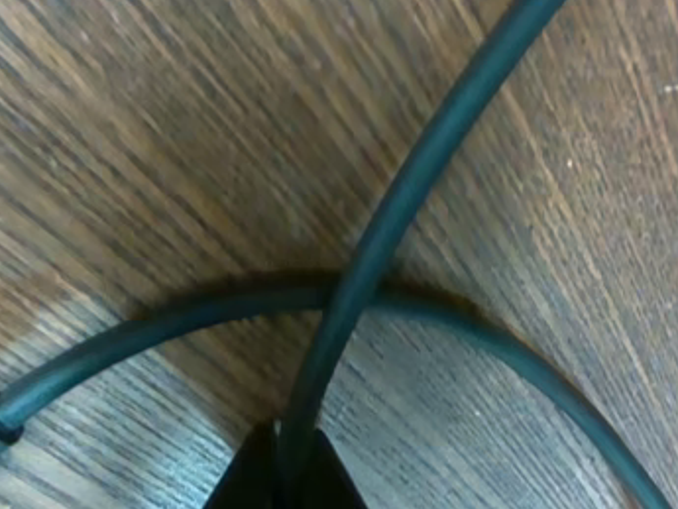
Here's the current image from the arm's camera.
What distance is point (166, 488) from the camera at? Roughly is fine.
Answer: approx. 10 centimeters
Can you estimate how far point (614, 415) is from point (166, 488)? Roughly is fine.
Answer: approx. 8 centimeters
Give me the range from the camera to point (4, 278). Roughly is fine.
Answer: approx. 7 centimeters
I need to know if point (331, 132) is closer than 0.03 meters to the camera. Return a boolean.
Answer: false
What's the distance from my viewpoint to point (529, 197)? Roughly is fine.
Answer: approx. 8 centimeters
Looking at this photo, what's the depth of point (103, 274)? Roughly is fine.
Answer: approx. 7 centimeters
